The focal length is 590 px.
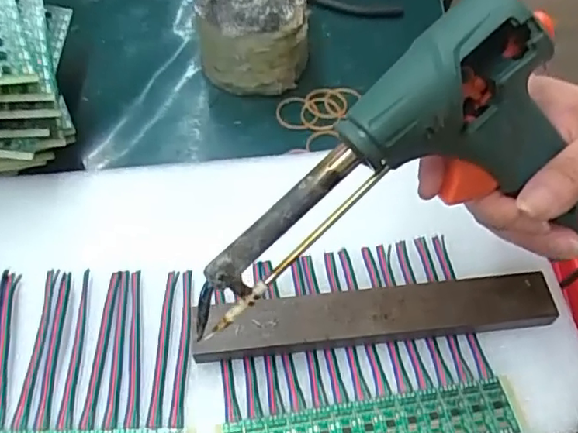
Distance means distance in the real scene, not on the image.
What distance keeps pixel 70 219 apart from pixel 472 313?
0.929ft

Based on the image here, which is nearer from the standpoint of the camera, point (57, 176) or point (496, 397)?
point (496, 397)

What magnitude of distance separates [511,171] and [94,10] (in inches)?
16.47

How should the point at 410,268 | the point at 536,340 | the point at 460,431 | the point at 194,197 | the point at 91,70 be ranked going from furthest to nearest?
the point at 91,70 → the point at 194,197 → the point at 410,268 → the point at 536,340 → the point at 460,431

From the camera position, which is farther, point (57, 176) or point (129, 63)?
point (129, 63)

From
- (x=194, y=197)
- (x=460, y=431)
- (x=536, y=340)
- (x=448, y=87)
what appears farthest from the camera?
(x=194, y=197)

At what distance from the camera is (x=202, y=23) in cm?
43.2

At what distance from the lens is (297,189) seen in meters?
0.26

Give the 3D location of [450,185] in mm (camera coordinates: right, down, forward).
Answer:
(76, -15, 277)

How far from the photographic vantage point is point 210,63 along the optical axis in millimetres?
464

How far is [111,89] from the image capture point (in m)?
0.48

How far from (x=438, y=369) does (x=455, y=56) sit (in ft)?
0.61

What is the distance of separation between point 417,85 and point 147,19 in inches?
13.55

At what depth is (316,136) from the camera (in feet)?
1.49

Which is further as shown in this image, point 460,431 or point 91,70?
point 91,70

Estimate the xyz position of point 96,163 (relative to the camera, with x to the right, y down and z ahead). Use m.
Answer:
(-0.142, -0.040, 0.437)

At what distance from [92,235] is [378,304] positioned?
0.22 metres

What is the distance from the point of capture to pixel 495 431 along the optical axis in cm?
31.7

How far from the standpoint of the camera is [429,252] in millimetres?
389

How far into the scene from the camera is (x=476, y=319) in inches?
13.47

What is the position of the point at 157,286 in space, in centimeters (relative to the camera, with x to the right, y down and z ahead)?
(-10.4, 5.6, 46.6)

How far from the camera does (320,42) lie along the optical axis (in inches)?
20.39

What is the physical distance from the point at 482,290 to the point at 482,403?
0.07 metres
